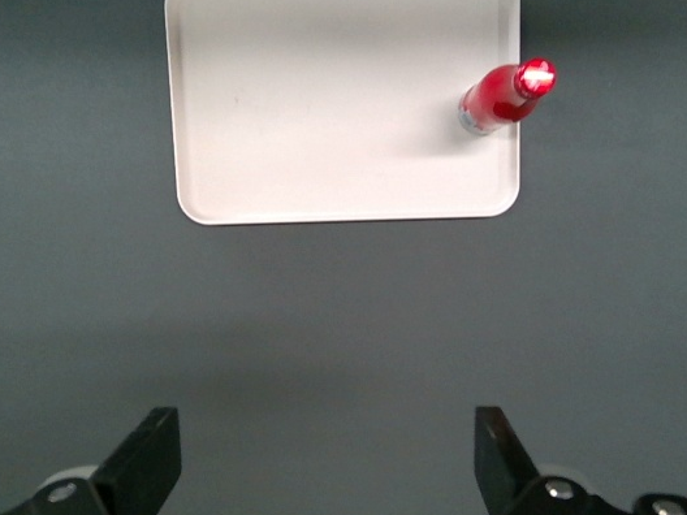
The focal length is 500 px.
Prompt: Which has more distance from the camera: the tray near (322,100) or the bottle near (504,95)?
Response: It's the tray.

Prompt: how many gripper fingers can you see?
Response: two

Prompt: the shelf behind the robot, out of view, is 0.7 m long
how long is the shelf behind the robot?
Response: 0.7 m

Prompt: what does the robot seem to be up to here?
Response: it looks like it's either about to pick up an item from the tray or has just put one there.

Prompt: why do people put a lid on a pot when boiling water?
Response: it keeps the heat in so the water boils faster.

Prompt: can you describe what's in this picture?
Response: it's a view looking down at a plain dark grey surface with a pale, round-cornered tray at the top. a red bottle with a shiny red cap stands near the tray's right edge. two black gripper fingers poke in from the bottom corners.

